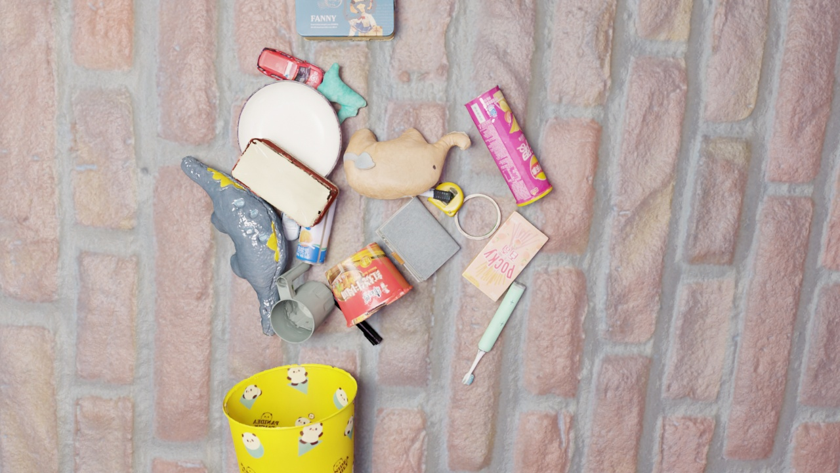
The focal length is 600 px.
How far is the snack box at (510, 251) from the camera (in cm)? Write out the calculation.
Edge pixels: (531, 223), (476, 288)
Actual size ~ 15.9 cm
Size in pixels = sqrt((531 - 476)**2 + (288 - 223)**2) = 85 px
Depth = focal length * actual size / size in pixels = 600 * 15.9 / 85 = 112.2 cm
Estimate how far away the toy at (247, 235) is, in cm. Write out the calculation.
Edge pixels: (185, 156), (273, 334)
Actual size ~ 35.3 cm
Size in pixels = sqrt((273 - 185)**2 + (334 - 156)**2) = 199 px
Depth = focal length * actual size / size in pixels = 600 * 35.3 / 199 = 106.4 cm
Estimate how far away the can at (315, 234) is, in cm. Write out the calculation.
Edge pixels: (336, 199), (321, 263)
Actual size ~ 11.9 cm
Size in pixels = sqrt((336 - 321)**2 + (263 - 199)**2) = 66 px
Depth = focal length * actual size / size in pixels = 600 * 11.9 / 66 = 108.2 cm
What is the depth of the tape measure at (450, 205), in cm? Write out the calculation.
Edge pixels: (435, 187), (461, 206)
Actual size ~ 5.9 cm
Size in pixels = sqrt((461 - 435)**2 + (206 - 187)**2) = 32 px
Depth = focal length * actual size / size in pixels = 600 * 5.9 / 32 = 110.6 cm
